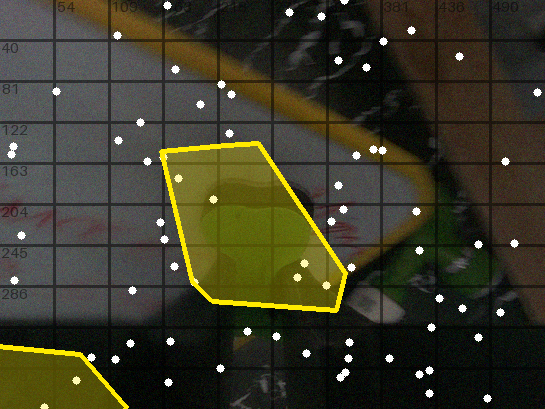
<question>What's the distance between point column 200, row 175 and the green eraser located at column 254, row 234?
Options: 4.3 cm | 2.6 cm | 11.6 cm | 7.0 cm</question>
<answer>2.6 cm</answer>
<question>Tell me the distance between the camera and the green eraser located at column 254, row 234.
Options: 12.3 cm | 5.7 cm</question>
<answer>12.3 cm</answer>
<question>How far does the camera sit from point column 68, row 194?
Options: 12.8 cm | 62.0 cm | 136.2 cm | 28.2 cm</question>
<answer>12.8 cm</answer>
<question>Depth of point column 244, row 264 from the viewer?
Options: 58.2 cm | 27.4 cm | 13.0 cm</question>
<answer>13.0 cm</answer>
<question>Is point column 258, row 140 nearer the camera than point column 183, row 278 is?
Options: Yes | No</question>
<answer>Yes</answer>
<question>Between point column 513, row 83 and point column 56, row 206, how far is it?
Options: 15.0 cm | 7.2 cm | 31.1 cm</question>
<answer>31.1 cm</answer>
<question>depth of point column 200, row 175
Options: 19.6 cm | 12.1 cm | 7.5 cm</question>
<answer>12.1 cm</answer>
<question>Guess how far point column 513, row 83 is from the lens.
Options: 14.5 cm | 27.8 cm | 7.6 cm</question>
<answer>27.8 cm</answer>
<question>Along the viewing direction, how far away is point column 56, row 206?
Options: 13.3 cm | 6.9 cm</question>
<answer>13.3 cm</answer>
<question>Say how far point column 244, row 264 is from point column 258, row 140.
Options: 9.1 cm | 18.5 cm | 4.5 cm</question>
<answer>4.5 cm</answer>
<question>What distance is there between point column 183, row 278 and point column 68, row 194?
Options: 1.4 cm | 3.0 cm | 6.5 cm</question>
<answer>6.5 cm</answer>
